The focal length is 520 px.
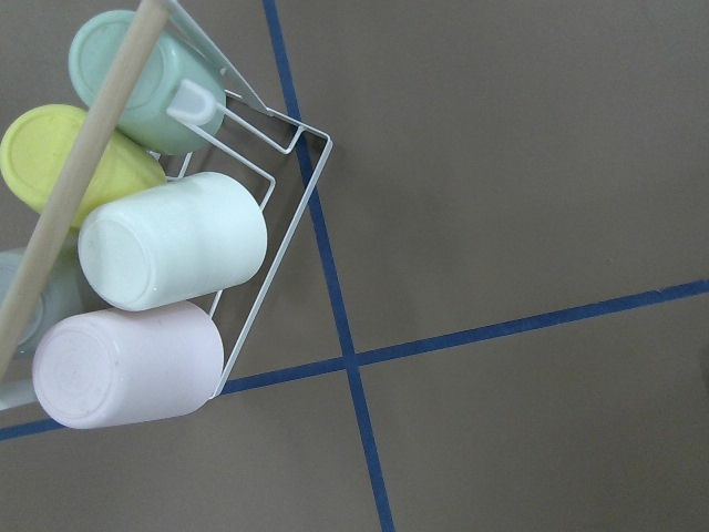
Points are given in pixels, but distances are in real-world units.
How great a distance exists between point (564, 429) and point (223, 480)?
26.6 cm

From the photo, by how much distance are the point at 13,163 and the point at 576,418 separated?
0.394 metres

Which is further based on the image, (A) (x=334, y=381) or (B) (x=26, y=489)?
(B) (x=26, y=489)

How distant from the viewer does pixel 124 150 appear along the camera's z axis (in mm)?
287

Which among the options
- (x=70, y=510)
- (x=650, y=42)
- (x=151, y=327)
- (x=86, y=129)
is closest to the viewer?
(x=86, y=129)

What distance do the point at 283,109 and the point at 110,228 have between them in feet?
0.666

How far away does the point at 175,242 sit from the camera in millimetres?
264

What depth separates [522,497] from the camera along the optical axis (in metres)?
0.382

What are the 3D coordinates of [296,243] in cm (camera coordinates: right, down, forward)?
(-4.7, -2.0, 41.1)

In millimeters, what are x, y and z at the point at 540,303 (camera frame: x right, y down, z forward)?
(139, 26, 387)

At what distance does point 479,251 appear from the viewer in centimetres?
39.4

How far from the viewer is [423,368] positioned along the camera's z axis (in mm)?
395

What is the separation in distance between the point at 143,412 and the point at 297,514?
18.2 cm

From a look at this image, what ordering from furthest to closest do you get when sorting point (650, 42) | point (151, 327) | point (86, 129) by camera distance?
point (650, 42)
point (151, 327)
point (86, 129)

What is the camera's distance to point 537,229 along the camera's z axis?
38.9 centimetres

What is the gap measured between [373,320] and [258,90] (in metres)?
0.209

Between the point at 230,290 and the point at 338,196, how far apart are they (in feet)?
0.377

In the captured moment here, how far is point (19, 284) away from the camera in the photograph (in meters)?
0.251

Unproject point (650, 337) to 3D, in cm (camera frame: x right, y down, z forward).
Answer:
(21.6, 5.0, 37.6)

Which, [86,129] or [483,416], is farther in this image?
[483,416]

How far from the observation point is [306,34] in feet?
1.368

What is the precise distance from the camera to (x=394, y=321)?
1.310 feet

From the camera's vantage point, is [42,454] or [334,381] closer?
[334,381]
